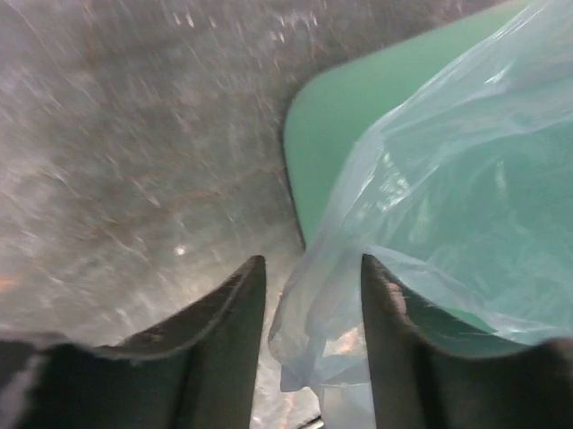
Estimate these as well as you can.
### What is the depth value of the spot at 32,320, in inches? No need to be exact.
8 inches from the camera.

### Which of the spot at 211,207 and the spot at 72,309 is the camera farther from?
That's the spot at 211,207.

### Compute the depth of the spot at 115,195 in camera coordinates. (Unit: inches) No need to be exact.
I'd estimate 8 inches.

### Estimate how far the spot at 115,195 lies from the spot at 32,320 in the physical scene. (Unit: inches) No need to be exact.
Somewhere around 3 inches.

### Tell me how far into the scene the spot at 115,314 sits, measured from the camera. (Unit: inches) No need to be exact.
9 inches, roughly.

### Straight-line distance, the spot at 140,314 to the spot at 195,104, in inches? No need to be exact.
roughly 5 inches

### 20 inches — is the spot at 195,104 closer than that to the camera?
Yes.

